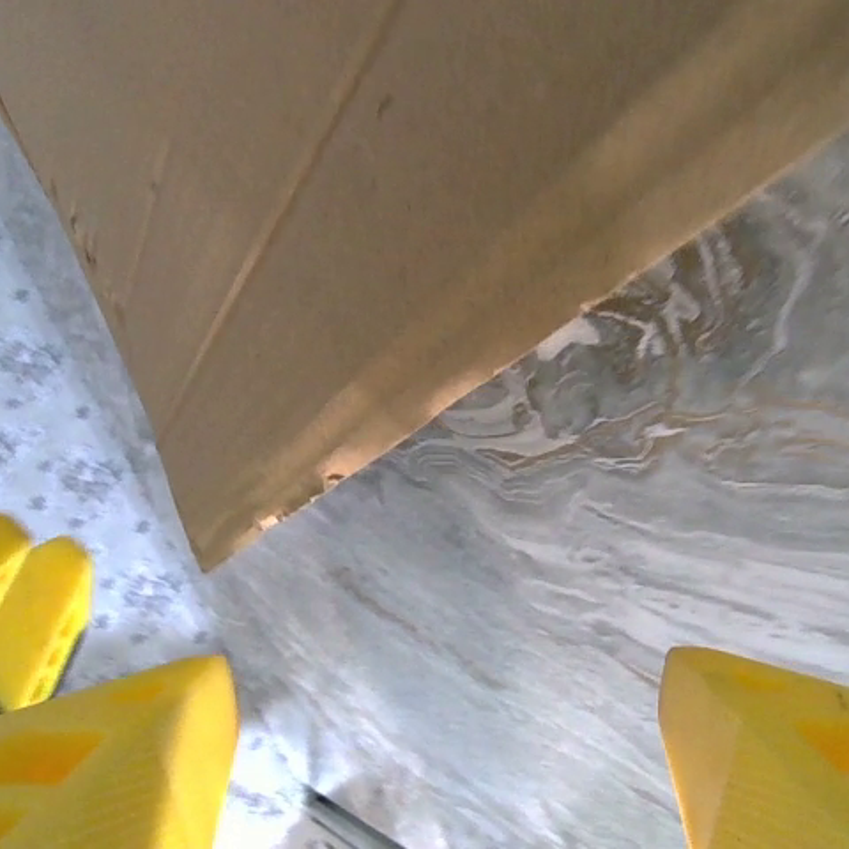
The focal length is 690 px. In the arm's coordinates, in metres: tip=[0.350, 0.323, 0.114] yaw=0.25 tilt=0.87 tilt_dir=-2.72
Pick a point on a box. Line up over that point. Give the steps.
Box: at (404, 213)
Going straight down, the gripper lands at: (781, 430)
Offset right in the image ≈ -0.038 m
Offset up in the image ≈ 0.051 m
Image right, in the arm's axes = (cos(yaw), sin(yaw)) = (cos(0.25), sin(0.25)) = (0.969, 0.247)
Image up, in the arm's axes = (-sin(yaw), cos(yaw)) = (-0.247, 0.969)
Move = offset right × image right + offset up × image up = -0.038 × (0.969, 0.247) + 0.051 × (-0.247, 0.969) = (-0.049, 0.040) m
Goal = tip + move = (0.350, 0.323) + (-0.049, 0.040) = (0.301, 0.363) m
Length of the move = √((-0.049)² + 0.040²) = 0.063 m
Lined up already (within 0.02 m)? 0.063 ≥ 0.02, so no
